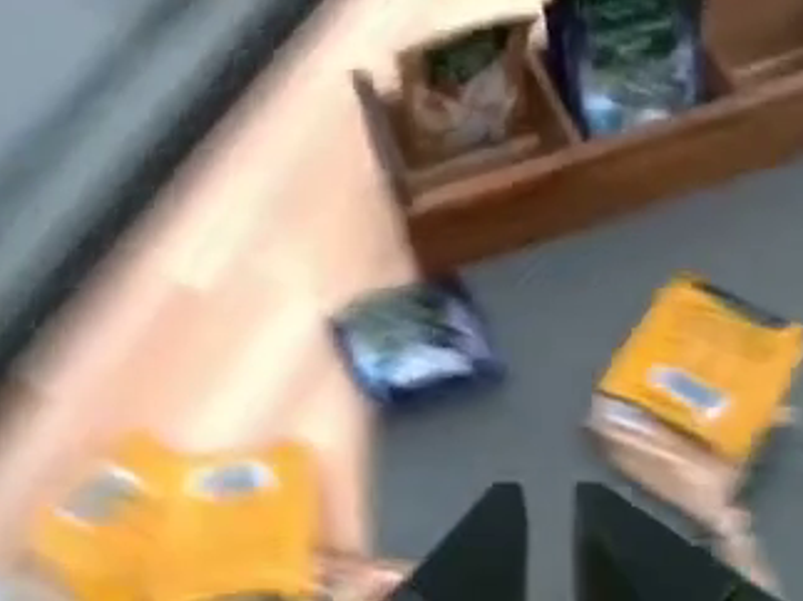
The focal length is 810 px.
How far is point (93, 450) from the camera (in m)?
0.357
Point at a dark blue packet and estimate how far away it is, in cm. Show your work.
Location: (416, 343)
Edge pixels: (345, 364), (484, 318)
Size in pixels = sqrt((484 - 345)^2 + (364 - 318)^2) = 146 px
Real size: about 6.5 cm
Depth = focal length * real size / size in pixels = 810 * 6.5 / 146 = 36.1 cm
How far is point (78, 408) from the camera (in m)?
0.366
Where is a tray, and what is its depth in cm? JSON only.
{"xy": [672, 117], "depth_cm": 34.8}
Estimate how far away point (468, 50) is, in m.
0.345
